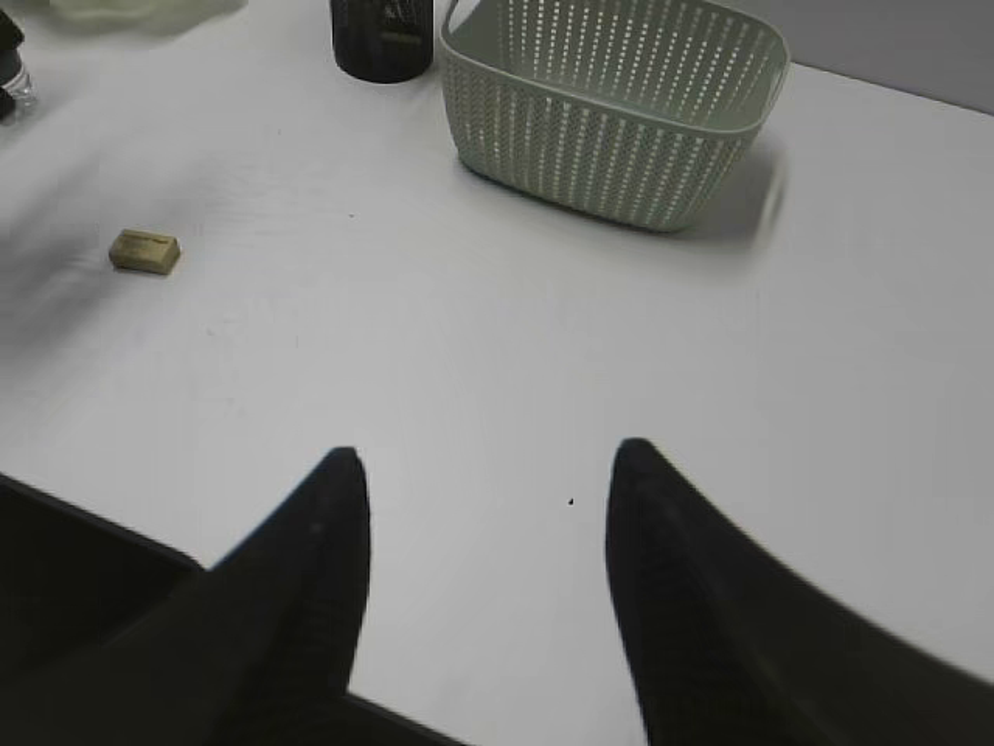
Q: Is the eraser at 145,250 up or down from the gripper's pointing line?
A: down
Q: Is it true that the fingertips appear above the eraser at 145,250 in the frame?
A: no
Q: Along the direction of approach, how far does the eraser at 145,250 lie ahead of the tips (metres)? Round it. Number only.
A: 0.33
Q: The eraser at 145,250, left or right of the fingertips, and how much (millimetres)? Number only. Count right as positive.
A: -193
